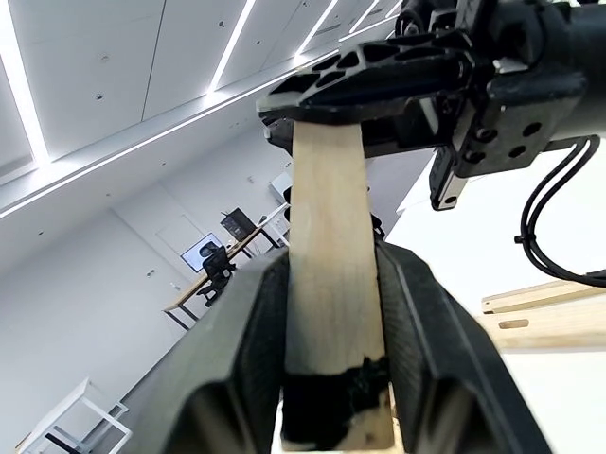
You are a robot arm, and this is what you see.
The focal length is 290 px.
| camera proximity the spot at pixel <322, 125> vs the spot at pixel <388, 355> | The spot at pixel <388, 355>. |
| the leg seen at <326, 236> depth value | 9.0 cm. |
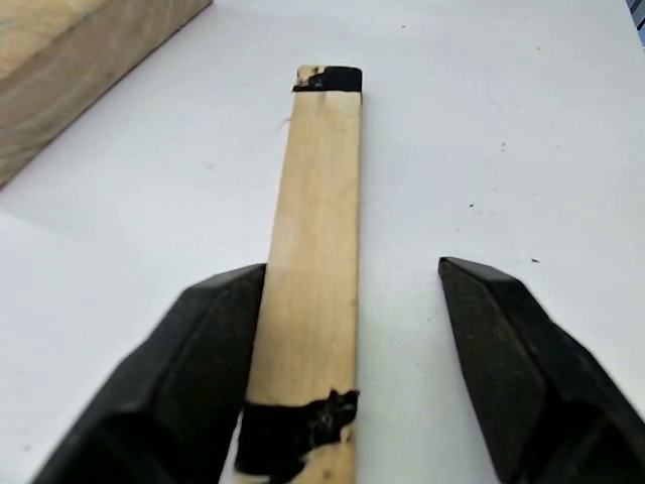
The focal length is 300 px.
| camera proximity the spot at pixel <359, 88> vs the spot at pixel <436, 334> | The spot at pixel <436, 334>. |
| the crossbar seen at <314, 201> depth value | 9.8 cm. |
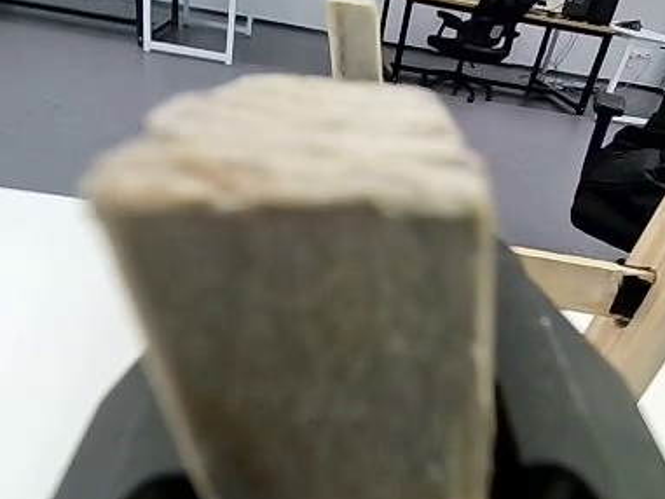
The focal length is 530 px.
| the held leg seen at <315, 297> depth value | 4.9 cm. |
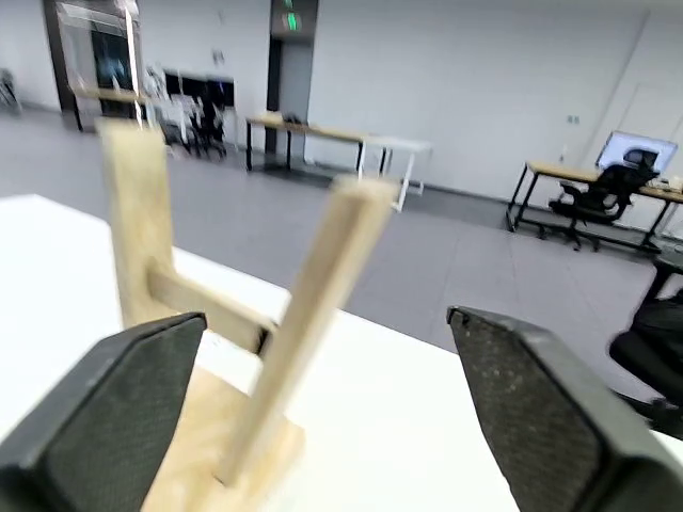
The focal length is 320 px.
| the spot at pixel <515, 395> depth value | 6.8 cm. |
